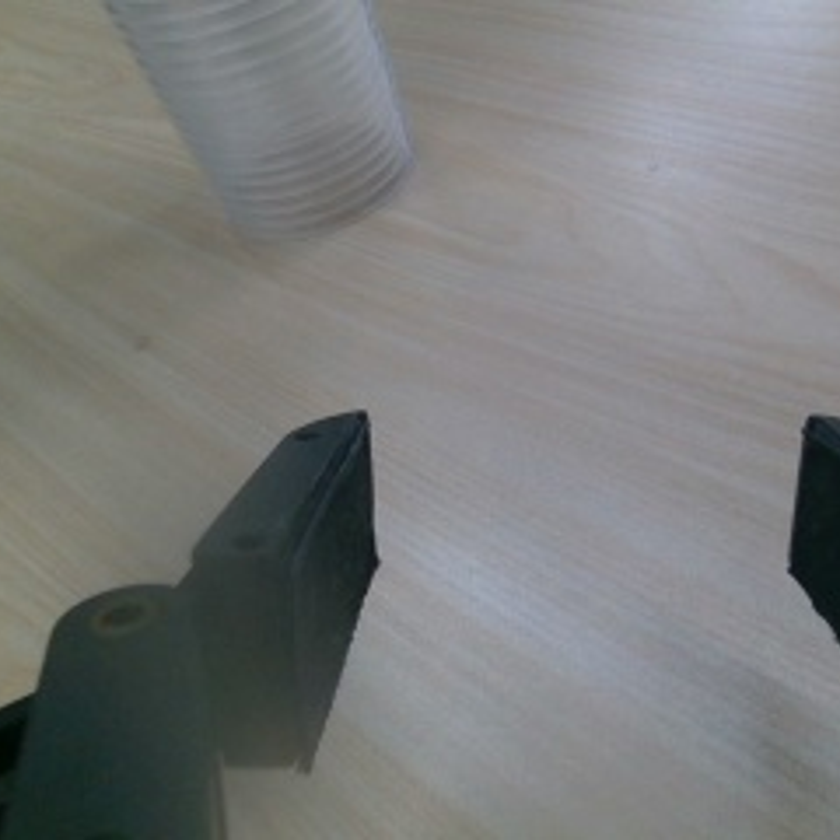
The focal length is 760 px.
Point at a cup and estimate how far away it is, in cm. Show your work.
Position in the image: (267, 68)
Edges: (180, 126), (386, 69)
Size in pixels = sqrt((386 - 180)**2 + (126 - 69)**2) = 214 px
Physical size ~ 6.3 cm
Depth = focal length * physical size / size in pixels = 760 * 6.3 / 214 = 22.4 cm
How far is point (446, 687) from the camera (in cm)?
14.3
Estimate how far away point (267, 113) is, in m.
0.21
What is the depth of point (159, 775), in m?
0.05
